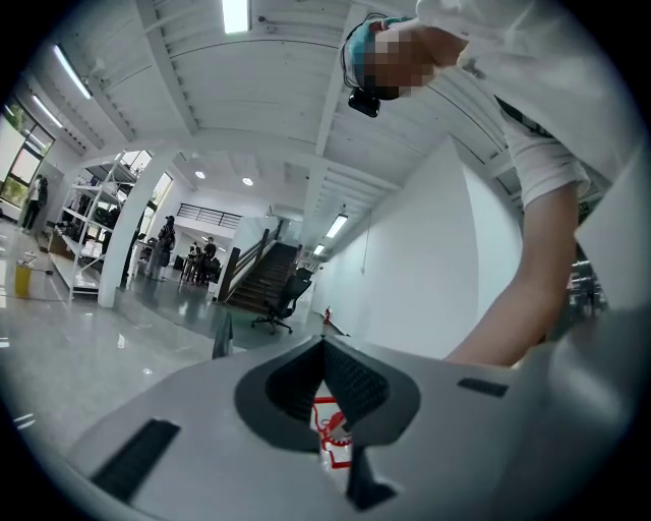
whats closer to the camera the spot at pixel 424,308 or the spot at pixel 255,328 the spot at pixel 424,308
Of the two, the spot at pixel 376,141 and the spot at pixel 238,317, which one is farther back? the spot at pixel 238,317
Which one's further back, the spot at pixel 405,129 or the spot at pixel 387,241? the spot at pixel 387,241
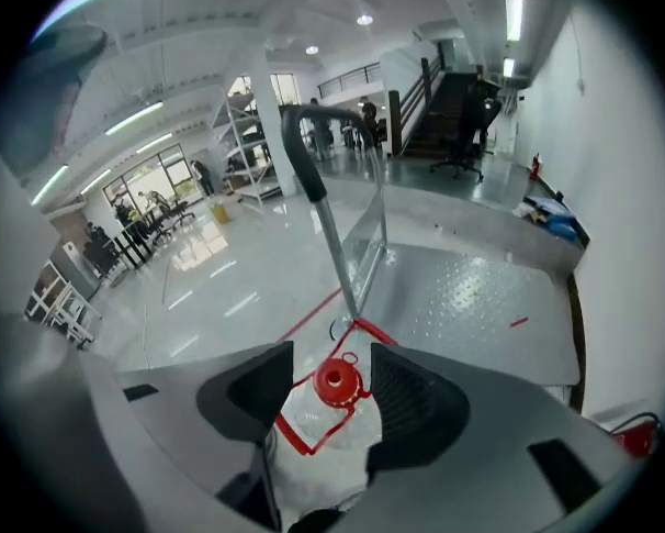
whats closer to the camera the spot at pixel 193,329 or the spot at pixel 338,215 the spot at pixel 193,329
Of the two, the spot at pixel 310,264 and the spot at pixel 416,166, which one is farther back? the spot at pixel 416,166
